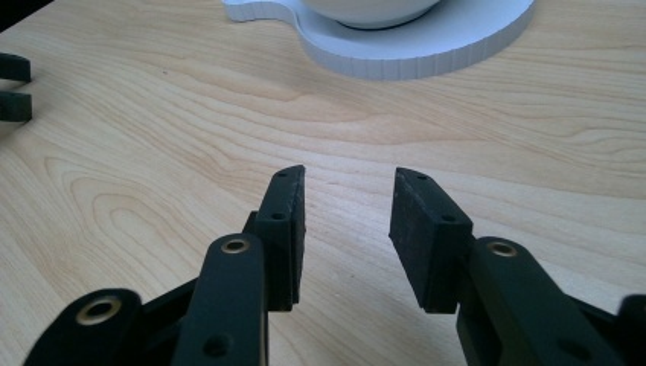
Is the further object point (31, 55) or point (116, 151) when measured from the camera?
point (31, 55)

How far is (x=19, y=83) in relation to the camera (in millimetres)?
323

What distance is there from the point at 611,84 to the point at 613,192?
0.069m

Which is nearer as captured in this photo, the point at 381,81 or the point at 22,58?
the point at 381,81

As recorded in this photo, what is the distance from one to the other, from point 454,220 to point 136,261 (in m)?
0.160

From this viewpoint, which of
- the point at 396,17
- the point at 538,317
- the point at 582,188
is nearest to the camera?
the point at 538,317

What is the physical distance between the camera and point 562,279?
0.123m

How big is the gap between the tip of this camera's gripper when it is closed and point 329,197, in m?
0.054

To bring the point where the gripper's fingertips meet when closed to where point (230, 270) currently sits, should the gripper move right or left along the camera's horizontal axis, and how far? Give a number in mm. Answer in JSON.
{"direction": "left", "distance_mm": 26}

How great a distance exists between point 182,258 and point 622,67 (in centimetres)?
24.9

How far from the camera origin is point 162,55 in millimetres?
292

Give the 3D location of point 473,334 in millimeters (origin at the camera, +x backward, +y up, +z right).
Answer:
(-68, -31, 31)

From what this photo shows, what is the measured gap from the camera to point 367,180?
6.58 inches

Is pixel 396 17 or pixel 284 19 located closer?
pixel 396 17

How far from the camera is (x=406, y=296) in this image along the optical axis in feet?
0.431

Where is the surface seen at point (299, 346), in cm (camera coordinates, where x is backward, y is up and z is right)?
(-12.9, -6.4, -0.9)

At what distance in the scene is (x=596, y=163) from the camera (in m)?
0.146

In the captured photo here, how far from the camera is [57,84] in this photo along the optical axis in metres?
0.304

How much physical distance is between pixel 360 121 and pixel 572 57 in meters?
0.125

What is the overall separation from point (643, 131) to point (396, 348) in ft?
0.488

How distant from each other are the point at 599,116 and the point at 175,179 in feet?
0.746

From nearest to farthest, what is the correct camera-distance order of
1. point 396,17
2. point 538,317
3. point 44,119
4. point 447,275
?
point 538,317 < point 447,275 < point 396,17 < point 44,119

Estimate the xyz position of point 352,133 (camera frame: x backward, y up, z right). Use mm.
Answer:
(-188, 28, 17)

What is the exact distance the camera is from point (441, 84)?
195mm

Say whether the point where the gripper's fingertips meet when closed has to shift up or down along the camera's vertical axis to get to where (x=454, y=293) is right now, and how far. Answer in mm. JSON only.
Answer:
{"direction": "down", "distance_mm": 20}

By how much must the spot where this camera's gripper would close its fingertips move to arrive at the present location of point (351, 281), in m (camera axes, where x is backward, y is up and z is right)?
(-0.027, -0.035, 0.003)

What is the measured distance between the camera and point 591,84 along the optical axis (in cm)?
17.2
